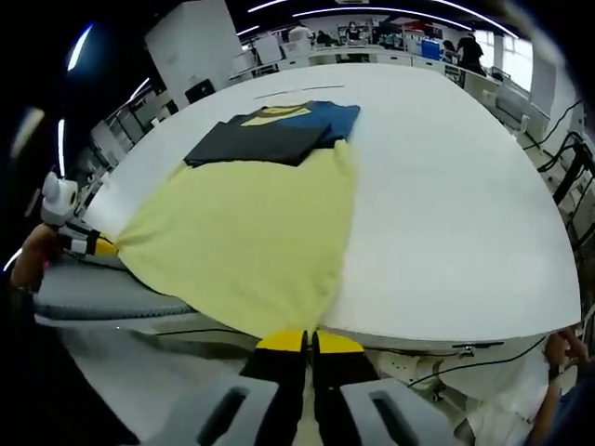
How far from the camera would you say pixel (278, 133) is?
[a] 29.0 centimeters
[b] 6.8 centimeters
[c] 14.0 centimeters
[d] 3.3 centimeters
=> a
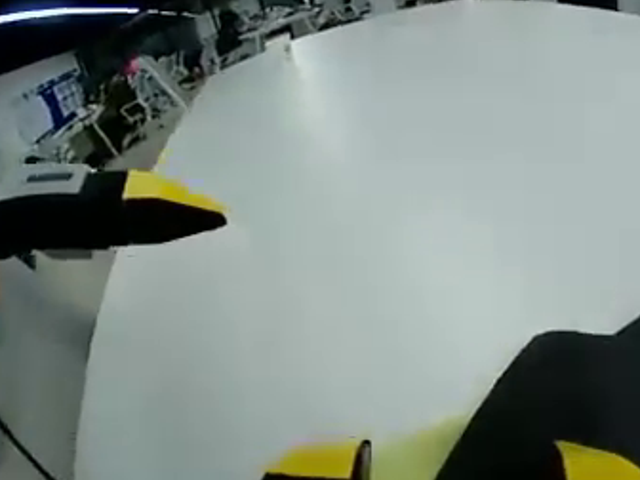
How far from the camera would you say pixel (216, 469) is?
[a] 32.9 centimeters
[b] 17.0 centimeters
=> b
